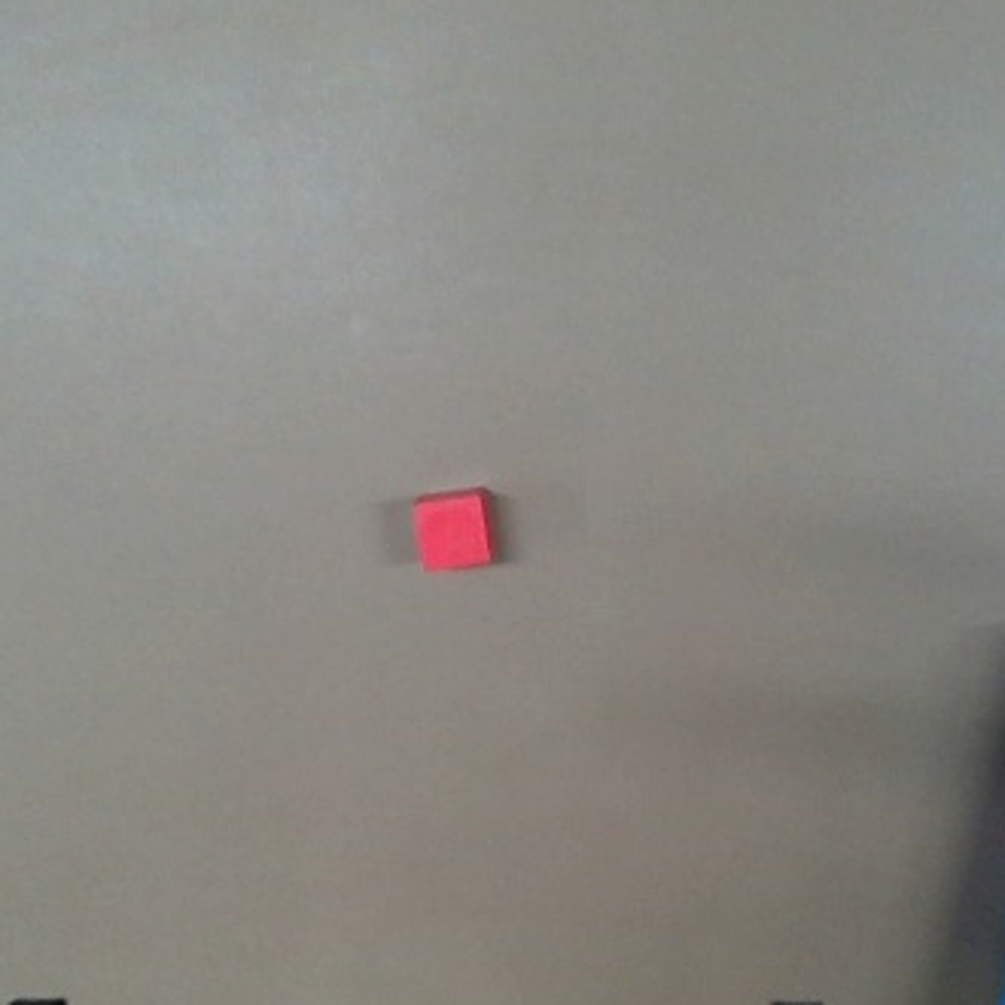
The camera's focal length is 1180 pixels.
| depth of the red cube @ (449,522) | 603 millimeters |
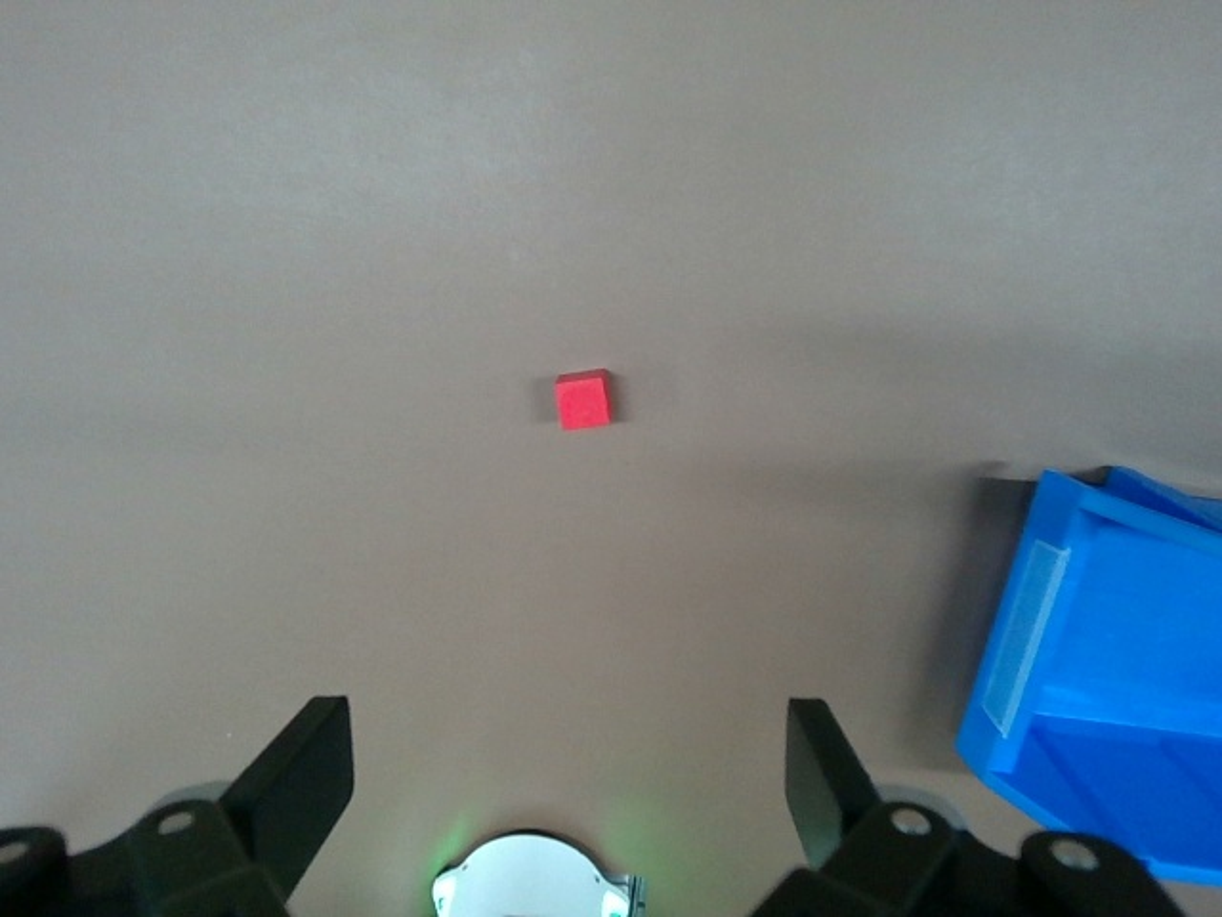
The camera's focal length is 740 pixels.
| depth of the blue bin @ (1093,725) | 601 millimeters |
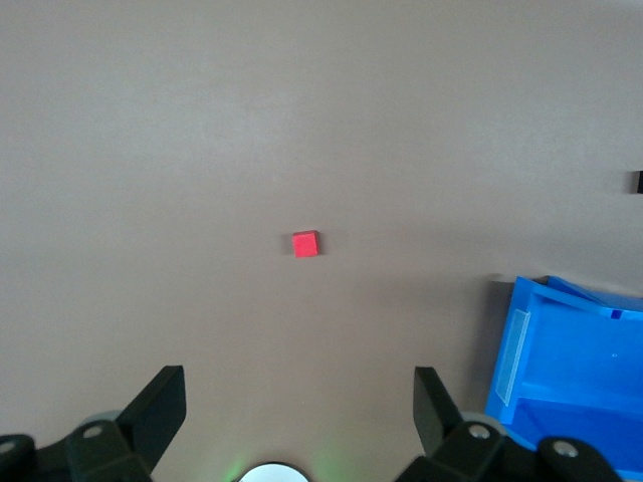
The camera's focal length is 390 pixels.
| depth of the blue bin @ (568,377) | 647 millimeters |
